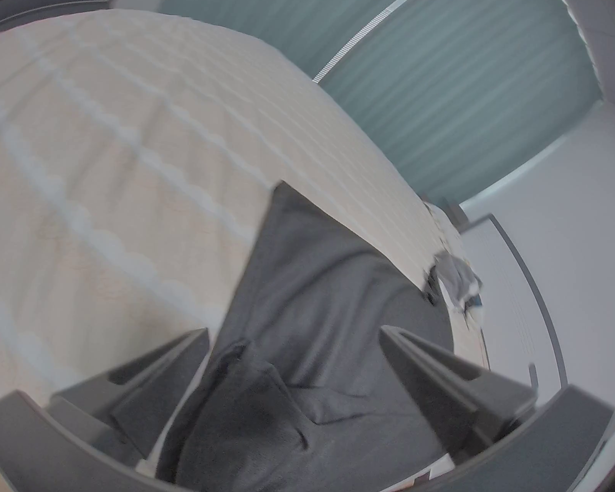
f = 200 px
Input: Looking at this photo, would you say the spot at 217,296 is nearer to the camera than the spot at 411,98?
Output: Yep
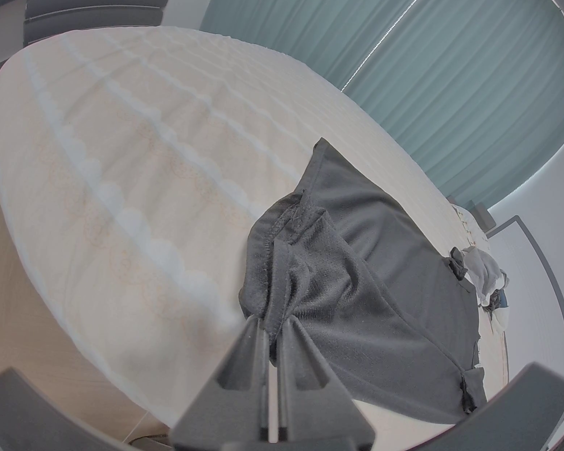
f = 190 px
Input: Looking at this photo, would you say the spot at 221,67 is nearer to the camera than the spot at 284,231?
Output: Nope
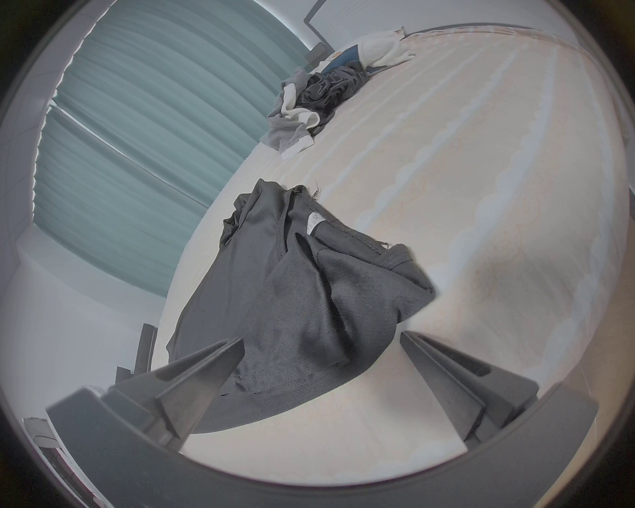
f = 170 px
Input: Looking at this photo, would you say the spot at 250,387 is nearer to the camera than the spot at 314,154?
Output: Yep
